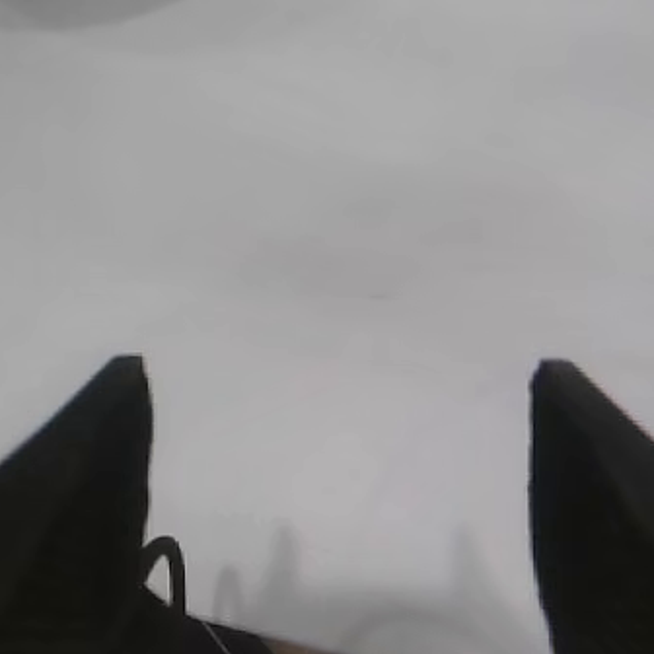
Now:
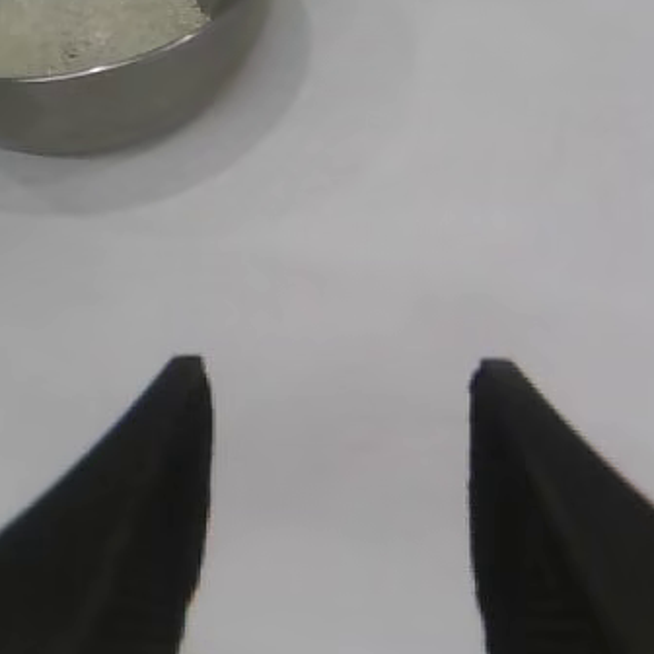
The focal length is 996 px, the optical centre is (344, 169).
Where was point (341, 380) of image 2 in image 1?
[362, 218]
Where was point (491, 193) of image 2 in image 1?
out of view
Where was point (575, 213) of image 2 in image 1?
[626, 21]
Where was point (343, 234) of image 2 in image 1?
[362, 51]
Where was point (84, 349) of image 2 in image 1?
[81, 185]
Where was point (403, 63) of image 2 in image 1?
out of view
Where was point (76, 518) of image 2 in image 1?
on the gripper
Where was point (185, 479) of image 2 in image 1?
on the gripper
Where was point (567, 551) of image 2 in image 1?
on the gripper
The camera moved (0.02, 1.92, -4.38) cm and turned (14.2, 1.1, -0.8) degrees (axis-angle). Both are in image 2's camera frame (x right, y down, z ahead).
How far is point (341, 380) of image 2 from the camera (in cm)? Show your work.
In image 1: (362, 218)
Lens distortion: small
Without the rotation = (362, 218) rotated by (-14.2, -1.1, 0.8) degrees = (341, 474)
Disparity in y = 474 - 380 = 94 px
Pixels from centre = 474 - 169 = 305 px
Depth = (focal length * move down - pixels from centre * move ahead) / disparity = (996 * 1.92 - 305 * (-4.38)) / 94 = (1912.32 - (-1335.9)) / 94 = 3248.22 / 94 = 34.6 cm
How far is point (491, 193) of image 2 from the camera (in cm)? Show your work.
In image 1: out of view, so can't triangulate
Estimated depth ~ 39.8 cm
